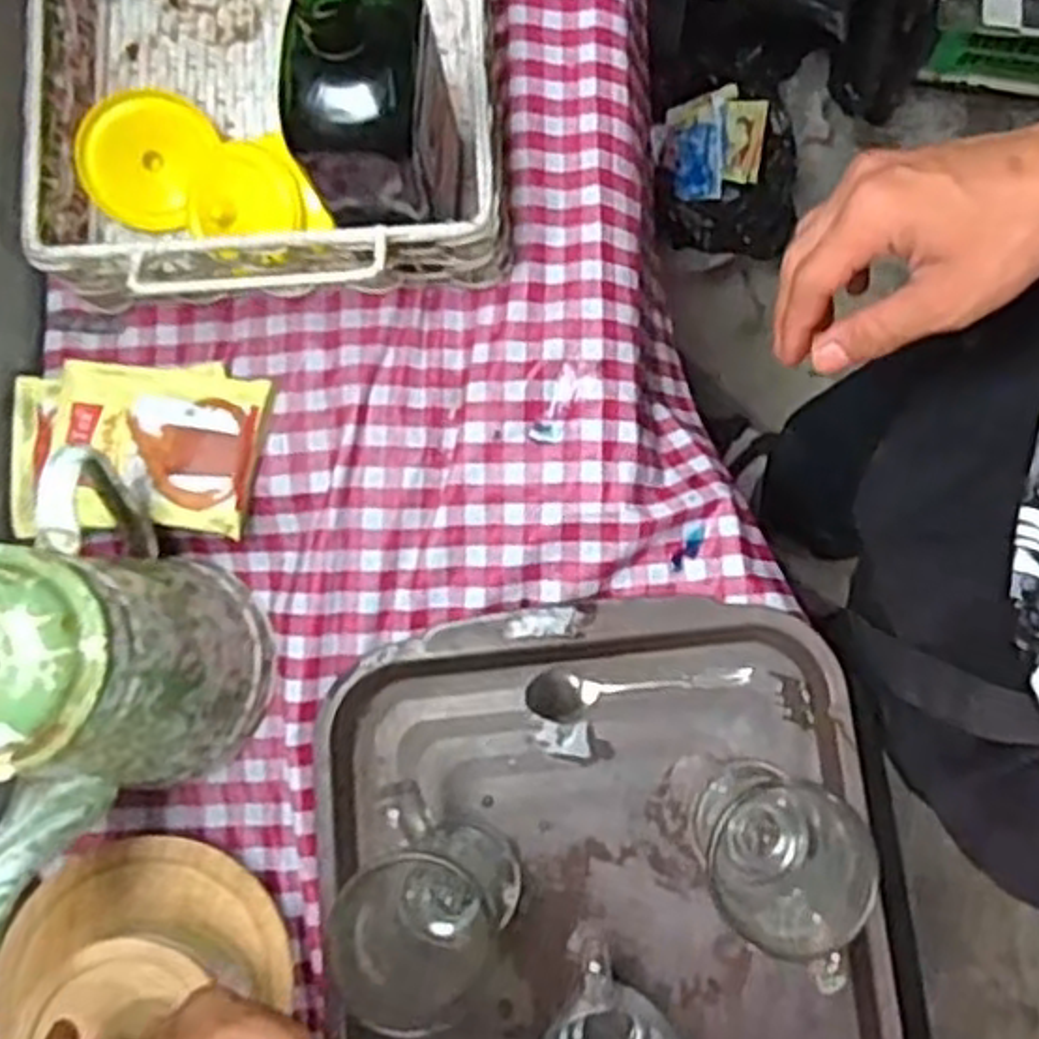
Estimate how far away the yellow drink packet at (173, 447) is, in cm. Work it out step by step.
Opposite edges: (52, 450), (261, 450)
True span across the view ~ 12.0 cm
Apparent span = 261 - 52 = 209 px
Focal length ~ 1090 px
Depth = focal length * true span / apparent span = 1090 * 12.0 / 209 = 62.6 cm
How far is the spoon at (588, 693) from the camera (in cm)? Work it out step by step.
Opposite edges: (526, 686), (750, 683)
True span across the view ~ 13.0 cm
Apparent span = sqrt((750 - 526)**2 + (686 - 683)**2) = 224 px
Depth = focal length * true span / apparent span = 1090 * 13.0 / 224 = 63.3 cm
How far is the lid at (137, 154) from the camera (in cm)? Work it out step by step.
Opposite edges: (71, 148), (222, 147)
True span across the view ~ 9.0 cm
Apparent span = sqrt((222 - 71)**2 + (148 - 147)**2) = 151 px
Depth = focal length * true span / apparent span = 1090 * 9.0 / 151 = 65.0 cm
